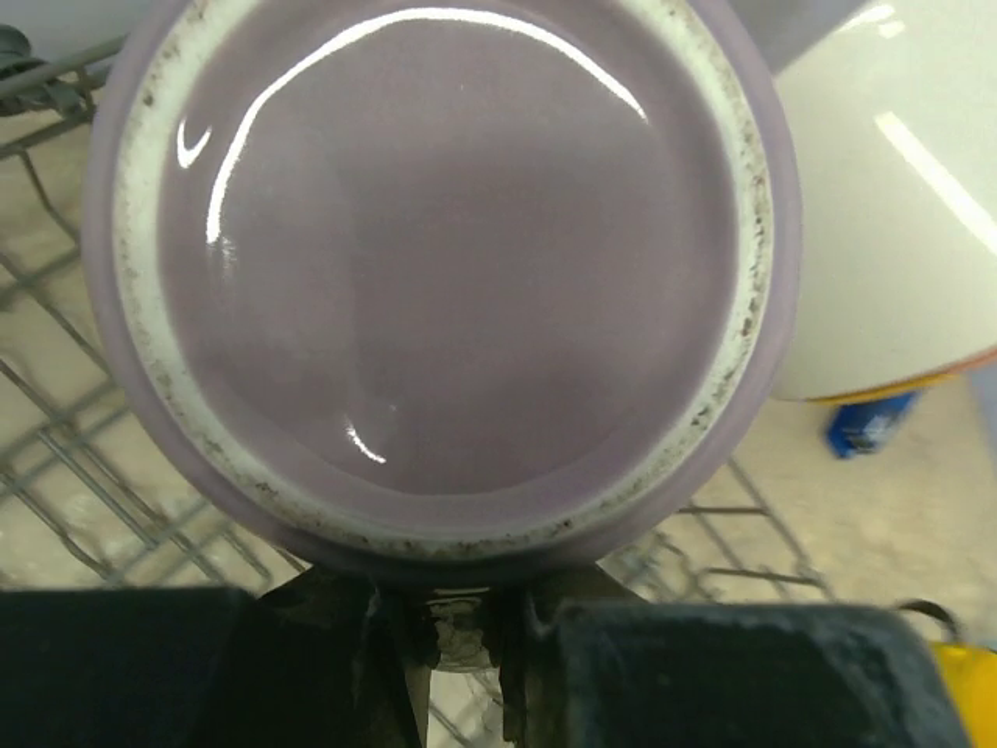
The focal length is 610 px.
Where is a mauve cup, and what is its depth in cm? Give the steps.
Pixel: (441, 271)
Endpoints: (92, 292), (795, 292)
Apparent size = 795 - 92 = 703 px
True size: about 9.6 cm
Depth = focal length * true size / apparent size = 610 * 9.6 / 703 = 8.3 cm
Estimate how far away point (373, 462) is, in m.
0.089
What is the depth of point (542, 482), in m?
0.087
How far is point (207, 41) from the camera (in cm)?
8.1
